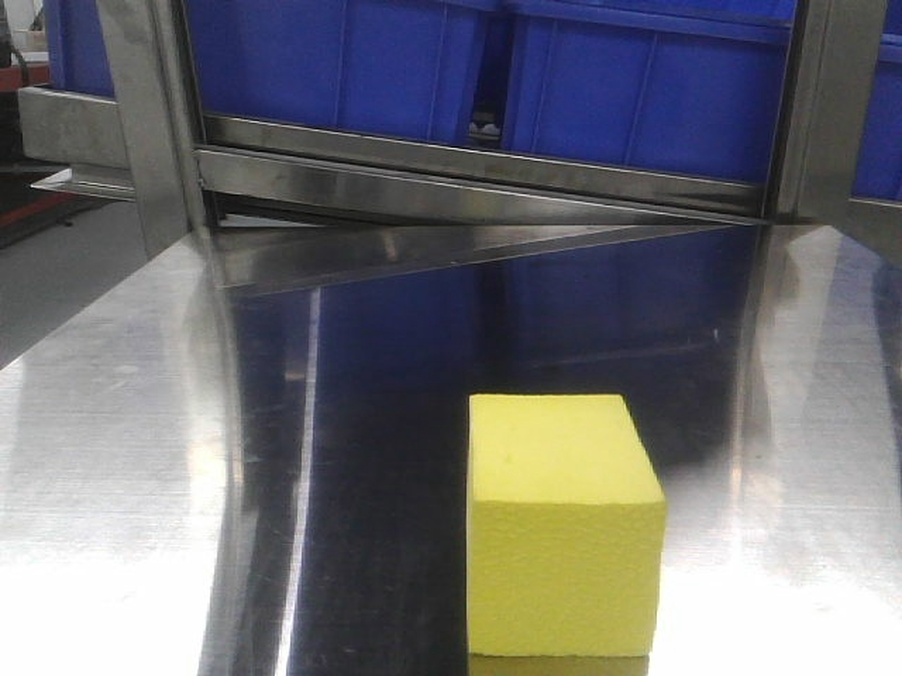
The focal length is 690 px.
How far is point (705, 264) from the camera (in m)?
0.77
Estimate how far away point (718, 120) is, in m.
0.72
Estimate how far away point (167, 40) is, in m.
0.64
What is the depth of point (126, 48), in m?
0.64
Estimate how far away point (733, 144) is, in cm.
73.6
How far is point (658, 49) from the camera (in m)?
0.70
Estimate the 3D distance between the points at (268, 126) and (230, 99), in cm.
6.7
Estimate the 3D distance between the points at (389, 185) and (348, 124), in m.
0.11
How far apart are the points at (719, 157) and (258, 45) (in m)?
0.50
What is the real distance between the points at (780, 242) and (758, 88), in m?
0.16
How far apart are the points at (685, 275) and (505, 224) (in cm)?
22.9
